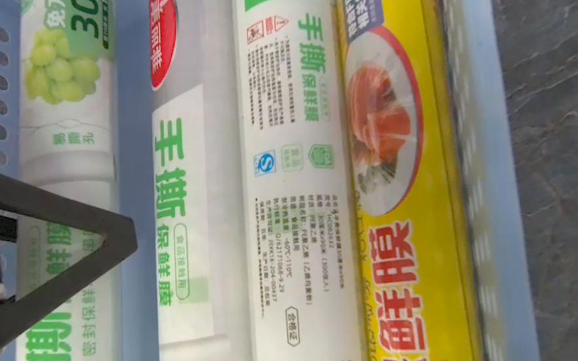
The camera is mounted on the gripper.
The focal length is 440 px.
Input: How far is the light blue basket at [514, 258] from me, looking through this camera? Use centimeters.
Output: 11.9 cm
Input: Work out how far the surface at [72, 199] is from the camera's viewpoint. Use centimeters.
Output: 18.2 cm
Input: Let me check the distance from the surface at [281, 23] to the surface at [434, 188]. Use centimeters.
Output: 8.7 cm
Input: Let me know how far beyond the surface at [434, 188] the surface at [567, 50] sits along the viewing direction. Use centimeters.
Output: 3.4 cm
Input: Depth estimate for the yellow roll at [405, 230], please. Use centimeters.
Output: 16.8 cm
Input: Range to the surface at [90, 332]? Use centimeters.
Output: 17.2 cm
